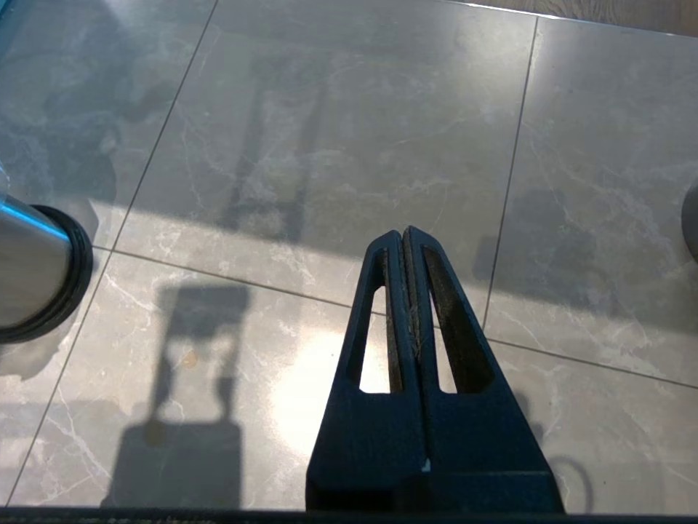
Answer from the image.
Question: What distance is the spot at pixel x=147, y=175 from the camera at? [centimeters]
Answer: 78.5

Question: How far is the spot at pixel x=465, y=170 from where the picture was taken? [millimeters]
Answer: 738

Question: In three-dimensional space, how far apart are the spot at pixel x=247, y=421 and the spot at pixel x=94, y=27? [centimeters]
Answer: 77.8

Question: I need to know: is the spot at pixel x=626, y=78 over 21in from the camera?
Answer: Yes.

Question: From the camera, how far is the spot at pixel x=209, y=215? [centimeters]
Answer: 75.4

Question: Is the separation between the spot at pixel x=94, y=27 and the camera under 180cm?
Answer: Yes.

